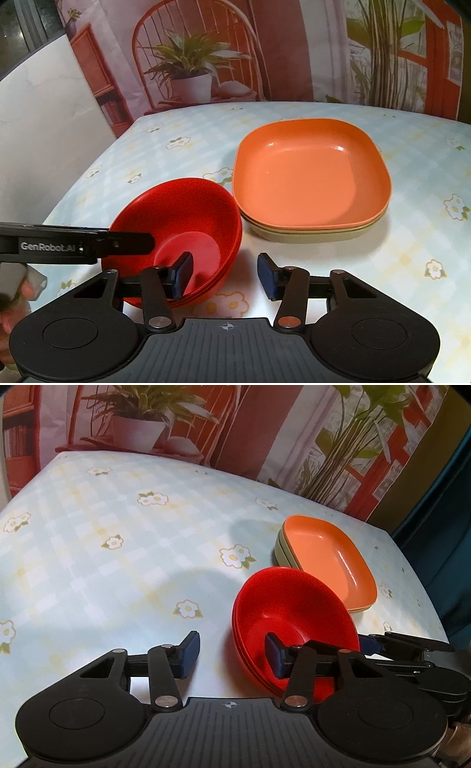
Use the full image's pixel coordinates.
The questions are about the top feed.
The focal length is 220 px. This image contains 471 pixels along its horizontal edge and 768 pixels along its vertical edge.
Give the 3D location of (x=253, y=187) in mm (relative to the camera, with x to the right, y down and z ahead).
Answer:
(28, -18, 222)

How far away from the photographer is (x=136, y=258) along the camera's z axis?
0.553 ft

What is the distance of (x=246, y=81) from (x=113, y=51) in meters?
0.461

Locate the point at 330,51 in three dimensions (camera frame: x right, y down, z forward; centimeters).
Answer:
(21.9, -32.4, 33.9)

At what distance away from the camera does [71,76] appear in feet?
2.246

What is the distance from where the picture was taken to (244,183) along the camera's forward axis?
21.7 centimetres

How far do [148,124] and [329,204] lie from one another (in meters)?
0.466

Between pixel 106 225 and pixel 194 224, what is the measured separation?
16.4cm

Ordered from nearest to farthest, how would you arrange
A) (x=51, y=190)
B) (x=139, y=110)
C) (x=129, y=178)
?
(x=129, y=178) → (x=139, y=110) → (x=51, y=190)

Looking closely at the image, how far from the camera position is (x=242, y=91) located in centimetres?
51.0

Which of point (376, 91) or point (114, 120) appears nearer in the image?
point (376, 91)

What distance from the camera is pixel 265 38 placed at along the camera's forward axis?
37.9 cm

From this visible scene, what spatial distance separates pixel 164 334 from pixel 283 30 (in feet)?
1.714

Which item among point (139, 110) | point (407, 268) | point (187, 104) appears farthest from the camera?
point (139, 110)

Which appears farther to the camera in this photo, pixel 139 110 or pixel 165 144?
pixel 139 110

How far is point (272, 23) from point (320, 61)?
13.5cm

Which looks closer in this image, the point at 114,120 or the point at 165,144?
the point at 165,144

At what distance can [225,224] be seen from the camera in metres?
0.156

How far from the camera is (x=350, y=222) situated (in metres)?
0.168

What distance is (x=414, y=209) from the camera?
6.43 inches

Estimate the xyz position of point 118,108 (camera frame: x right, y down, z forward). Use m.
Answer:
(-0.409, -0.373, 0.718)

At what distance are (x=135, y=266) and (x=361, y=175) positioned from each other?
0.227m

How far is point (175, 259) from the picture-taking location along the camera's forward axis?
0.568ft
